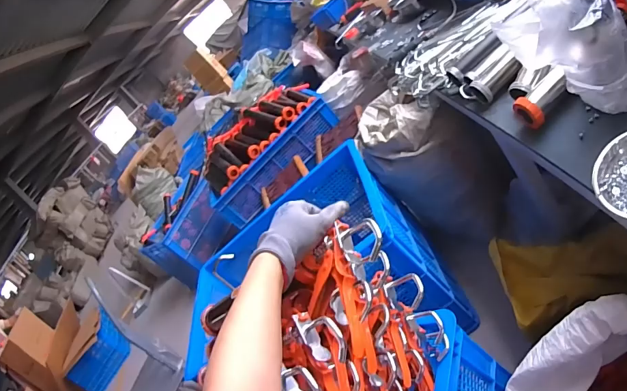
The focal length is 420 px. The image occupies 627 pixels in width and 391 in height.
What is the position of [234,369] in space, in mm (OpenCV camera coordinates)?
(-72, 142, 326)

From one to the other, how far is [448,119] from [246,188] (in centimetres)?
112.7

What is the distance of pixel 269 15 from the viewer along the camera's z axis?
13.089 ft

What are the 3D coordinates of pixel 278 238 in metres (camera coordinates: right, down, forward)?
(-0.041, 0.049, 0.479)

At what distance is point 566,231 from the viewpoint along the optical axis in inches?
37.74

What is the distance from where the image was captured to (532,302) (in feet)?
2.94

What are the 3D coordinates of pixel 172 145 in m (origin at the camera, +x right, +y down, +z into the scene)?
(-1.345, -0.465, 3.788)

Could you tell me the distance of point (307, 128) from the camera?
2.01m

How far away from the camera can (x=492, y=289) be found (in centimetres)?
116.5

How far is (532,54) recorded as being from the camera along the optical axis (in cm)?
55.5

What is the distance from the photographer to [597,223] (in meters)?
0.93

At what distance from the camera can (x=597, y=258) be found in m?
0.85

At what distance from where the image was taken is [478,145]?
1213 millimetres

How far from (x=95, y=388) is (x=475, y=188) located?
10.804ft
